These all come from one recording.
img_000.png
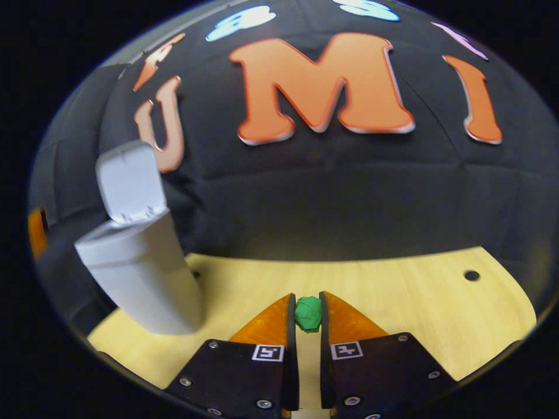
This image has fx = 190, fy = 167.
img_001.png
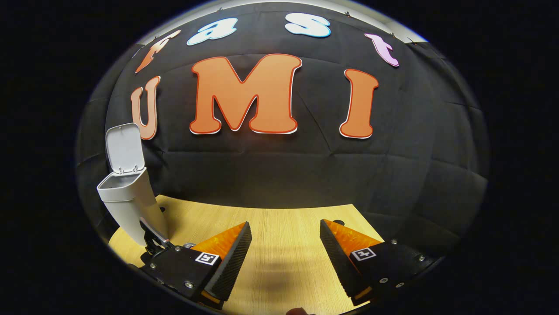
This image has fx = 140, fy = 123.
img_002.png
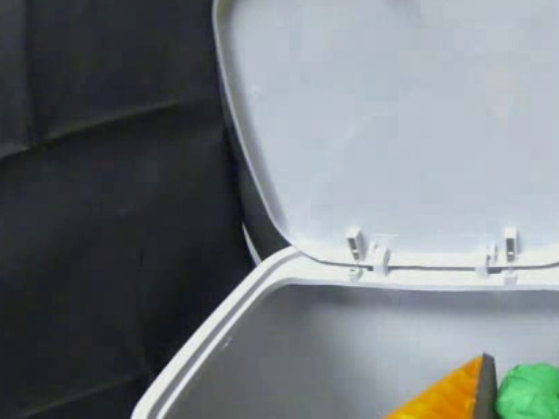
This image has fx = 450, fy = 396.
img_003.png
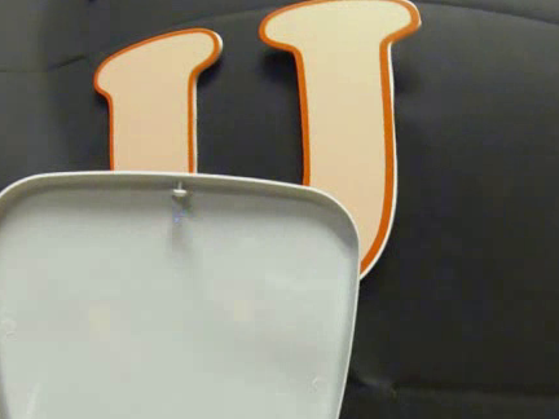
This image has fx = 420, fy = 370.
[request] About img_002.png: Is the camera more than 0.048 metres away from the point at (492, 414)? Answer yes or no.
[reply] yes
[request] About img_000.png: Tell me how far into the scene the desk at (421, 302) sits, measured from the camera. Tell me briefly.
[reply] Somewhere near 0.268 metres.
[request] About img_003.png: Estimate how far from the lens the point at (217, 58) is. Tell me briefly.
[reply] Maybe 0.410 metres.
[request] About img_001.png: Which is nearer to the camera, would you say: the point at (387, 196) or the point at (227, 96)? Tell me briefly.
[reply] The point at (227, 96), it seems.
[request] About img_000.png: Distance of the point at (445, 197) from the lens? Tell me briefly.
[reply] 0.348 metres, roughly.
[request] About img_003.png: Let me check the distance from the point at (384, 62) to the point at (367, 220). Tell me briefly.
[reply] My estimate is 0.162 metres.
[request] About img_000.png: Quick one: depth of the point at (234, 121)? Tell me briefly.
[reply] I'd say 0.399 metres.
